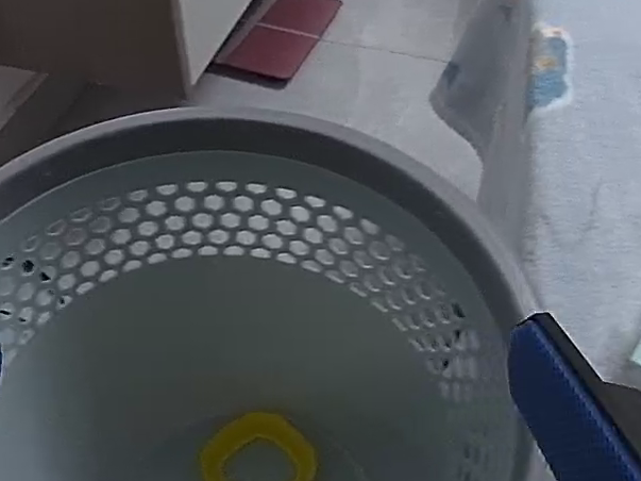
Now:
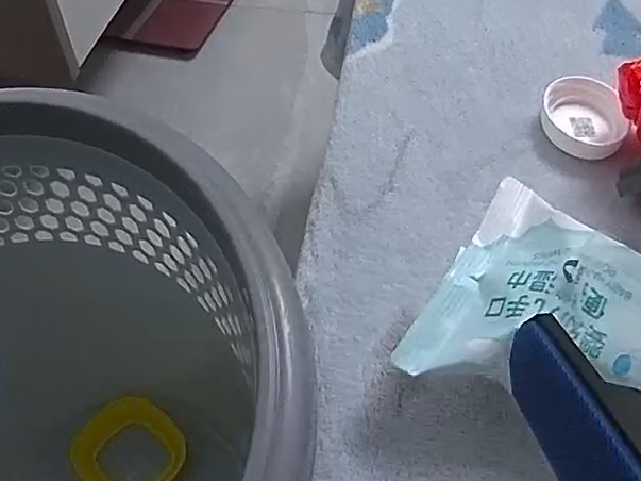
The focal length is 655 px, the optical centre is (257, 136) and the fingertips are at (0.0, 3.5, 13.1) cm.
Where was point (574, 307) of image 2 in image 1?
out of view
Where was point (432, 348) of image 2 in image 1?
out of view
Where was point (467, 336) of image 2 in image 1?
out of view
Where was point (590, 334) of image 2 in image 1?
out of view
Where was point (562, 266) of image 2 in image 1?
out of view
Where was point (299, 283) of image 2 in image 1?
[540, 302]
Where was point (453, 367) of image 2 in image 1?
out of view
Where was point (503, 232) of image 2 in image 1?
out of view
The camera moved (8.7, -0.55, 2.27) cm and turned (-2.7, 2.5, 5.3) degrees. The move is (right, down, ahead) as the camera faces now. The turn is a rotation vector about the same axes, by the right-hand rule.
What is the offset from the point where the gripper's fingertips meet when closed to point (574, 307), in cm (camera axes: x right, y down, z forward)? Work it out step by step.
In image 1: out of view, so can't triangulate
Estimated depth ≈ 15.5 cm
Right of the camera ≈ 8.4 cm
Down from the camera ≈ 4.5 cm
Offset = (right, down, depth) - fingertips = (8.4, 4.5, 15.5) - (0.0, 3.5, 13.1) = (8.4, 1.0, 2.4) cm
Is that point where the fingertips would close? no
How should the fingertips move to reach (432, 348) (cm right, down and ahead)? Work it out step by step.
In image 1: out of view, so can't triangulate
Estimated depth ≈ 16.8 cm
Right of the camera ≈ 4.8 cm
Down from the camera ≈ 5.8 cm
Offset = (right, down, depth) - fingertips = (4.8, 5.8, 16.8) - (0.0, 3.5, 13.1) = (4.8, 2.3, 3.7) cm
Is that point where the fingertips would close? no
